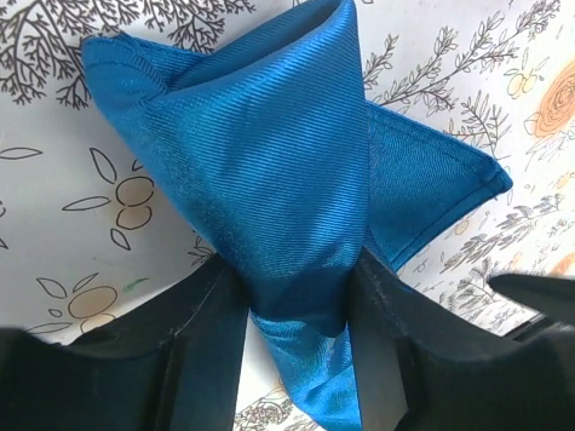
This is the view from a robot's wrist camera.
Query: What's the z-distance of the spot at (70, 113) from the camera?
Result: 98mm from the camera.
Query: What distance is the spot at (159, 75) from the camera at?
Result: Looks like 97mm.
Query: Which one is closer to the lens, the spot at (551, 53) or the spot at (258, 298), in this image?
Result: The closer one is the spot at (258, 298).
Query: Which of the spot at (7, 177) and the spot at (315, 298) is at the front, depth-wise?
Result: The spot at (7, 177) is the nearer one.
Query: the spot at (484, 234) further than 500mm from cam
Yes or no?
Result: No
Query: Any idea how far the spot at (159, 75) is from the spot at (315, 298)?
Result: Best guess: 67mm.
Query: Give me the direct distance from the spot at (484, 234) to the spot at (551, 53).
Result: It comes to 103mm.
